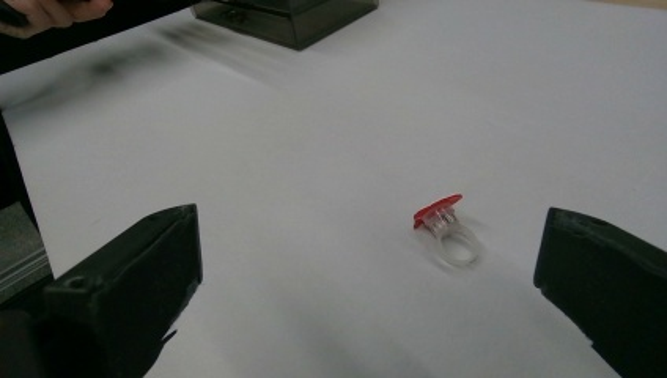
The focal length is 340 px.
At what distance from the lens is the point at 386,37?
34.9cm

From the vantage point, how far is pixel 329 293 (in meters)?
0.165

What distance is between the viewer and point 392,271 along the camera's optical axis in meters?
0.167

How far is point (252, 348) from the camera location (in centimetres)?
15.3

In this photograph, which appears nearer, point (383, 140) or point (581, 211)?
point (581, 211)

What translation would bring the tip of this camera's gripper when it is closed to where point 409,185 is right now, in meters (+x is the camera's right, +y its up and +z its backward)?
(0.037, 0.009, -0.092)

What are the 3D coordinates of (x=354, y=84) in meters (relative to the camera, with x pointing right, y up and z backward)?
(0.019, 0.090, -0.293)

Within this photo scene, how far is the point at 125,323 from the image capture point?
0.200 ft

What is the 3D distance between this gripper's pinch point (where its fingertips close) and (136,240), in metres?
0.065

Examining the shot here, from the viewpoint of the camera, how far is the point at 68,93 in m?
0.380

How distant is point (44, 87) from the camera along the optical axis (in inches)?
15.82

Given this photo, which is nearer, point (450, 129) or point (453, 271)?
point (453, 271)

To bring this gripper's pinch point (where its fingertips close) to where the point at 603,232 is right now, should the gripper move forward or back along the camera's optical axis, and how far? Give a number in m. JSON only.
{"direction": "back", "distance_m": 0.043}

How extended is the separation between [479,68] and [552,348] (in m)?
0.219

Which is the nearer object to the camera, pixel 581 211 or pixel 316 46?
pixel 581 211

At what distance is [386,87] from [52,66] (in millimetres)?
448

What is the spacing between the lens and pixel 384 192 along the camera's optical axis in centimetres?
20.3

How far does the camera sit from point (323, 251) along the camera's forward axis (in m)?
0.182

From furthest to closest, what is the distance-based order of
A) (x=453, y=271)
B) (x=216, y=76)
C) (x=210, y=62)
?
(x=210, y=62)
(x=216, y=76)
(x=453, y=271)

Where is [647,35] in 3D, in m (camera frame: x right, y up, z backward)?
(0.248, 0.121, -0.269)

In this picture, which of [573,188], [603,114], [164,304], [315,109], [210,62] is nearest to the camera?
[164,304]

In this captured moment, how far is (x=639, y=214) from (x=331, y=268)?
15.3 cm

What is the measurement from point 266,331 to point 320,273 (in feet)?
0.122

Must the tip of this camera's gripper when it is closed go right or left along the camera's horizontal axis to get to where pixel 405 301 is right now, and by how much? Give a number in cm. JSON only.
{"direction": "right", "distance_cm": 2.4}

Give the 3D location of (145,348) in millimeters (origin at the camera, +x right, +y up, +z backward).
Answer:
(-37, -31, -67)

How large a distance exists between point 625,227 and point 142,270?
20.1 centimetres

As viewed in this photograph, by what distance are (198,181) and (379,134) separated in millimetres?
131
